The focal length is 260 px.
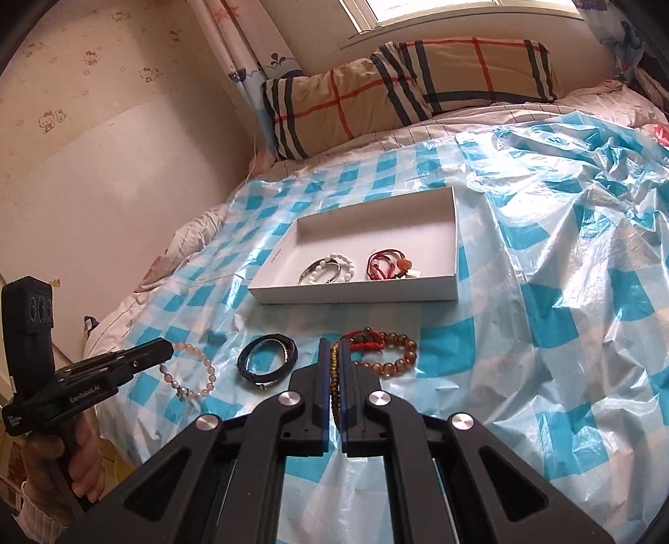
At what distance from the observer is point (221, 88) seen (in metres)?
1.122

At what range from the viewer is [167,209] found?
87.0 cm

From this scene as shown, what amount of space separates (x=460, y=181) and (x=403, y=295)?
0.239 m

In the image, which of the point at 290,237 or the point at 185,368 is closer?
the point at 185,368

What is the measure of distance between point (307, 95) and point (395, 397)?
1.076 m

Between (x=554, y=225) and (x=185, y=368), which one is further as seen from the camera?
(x=185, y=368)

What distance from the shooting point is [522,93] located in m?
0.554

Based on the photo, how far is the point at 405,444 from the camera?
5.5cm

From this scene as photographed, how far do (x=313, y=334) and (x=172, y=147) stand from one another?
1.091 metres

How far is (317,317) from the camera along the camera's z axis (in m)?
0.312

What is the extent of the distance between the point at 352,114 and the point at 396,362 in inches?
35.30

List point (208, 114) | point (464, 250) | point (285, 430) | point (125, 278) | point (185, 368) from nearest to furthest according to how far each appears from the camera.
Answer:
point (285, 430) → point (464, 250) → point (185, 368) → point (125, 278) → point (208, 114)

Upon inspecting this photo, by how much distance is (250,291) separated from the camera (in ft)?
1.211

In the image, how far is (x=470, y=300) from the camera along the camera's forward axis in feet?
0.741

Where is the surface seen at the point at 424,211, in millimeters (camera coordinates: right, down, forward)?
(134, -91, 369)

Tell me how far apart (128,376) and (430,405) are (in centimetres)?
22.9

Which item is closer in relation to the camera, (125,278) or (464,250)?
(464,250)

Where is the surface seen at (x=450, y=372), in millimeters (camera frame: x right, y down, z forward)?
(94, 81, 188)

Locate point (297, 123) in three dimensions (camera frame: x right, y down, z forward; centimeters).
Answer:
(-14.6, -59.3, 92.6)

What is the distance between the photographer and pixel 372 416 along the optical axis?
7.0 cm

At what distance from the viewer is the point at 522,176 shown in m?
0.318

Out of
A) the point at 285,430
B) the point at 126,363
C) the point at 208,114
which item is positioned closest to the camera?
the point at 285,430

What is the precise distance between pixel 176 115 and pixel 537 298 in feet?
4.499
